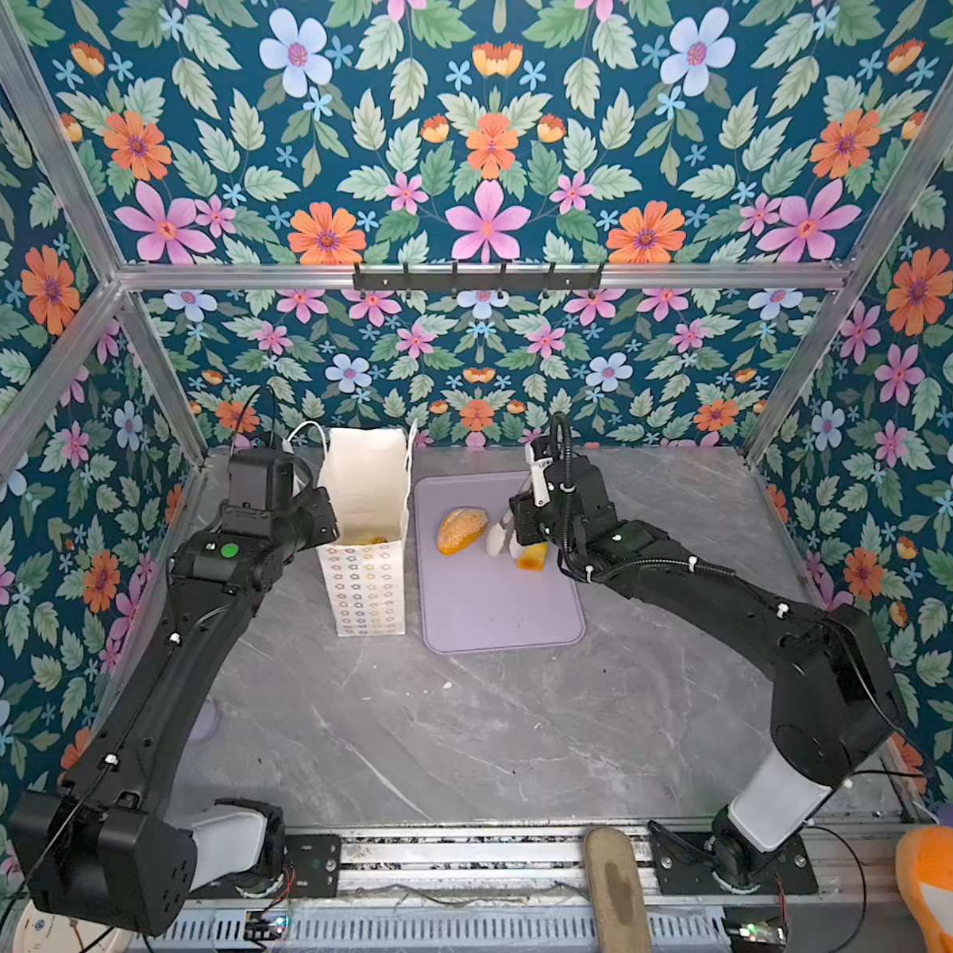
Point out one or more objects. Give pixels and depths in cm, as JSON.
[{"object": "oval brown bread roll", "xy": [459, 528], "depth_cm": 104.1}, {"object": "aluminium base rail", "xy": [465, 890], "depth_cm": 74.3}, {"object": "purple flat lid", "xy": [209, 721], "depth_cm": 86.0}, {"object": "wooden brush handle", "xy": [620, 914], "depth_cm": 69.1}, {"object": "black hook rail", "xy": [406, 280], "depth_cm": 93.7}]
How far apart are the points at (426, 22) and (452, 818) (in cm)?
102.0
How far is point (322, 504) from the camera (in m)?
0.694
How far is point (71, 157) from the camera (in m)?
0.821
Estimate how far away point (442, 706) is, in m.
0.899
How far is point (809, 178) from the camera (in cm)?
84.6
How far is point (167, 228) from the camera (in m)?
0.905
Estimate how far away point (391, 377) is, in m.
1.137
